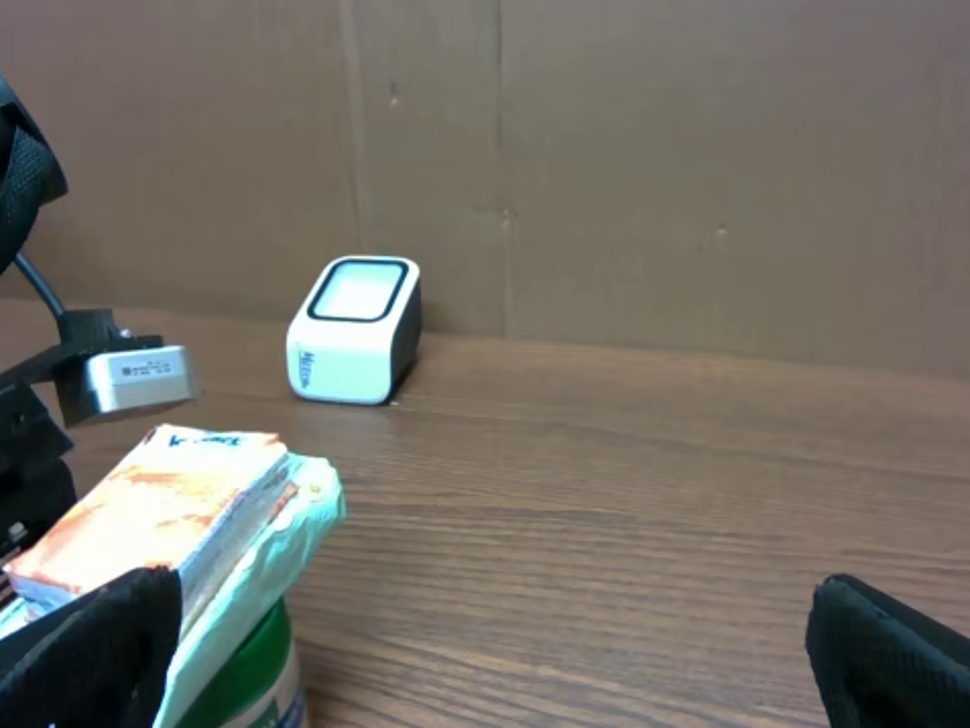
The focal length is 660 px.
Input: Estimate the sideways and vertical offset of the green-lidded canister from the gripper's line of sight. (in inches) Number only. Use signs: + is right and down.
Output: (-3.1, +4.4)
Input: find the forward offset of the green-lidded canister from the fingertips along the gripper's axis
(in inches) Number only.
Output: 2.8
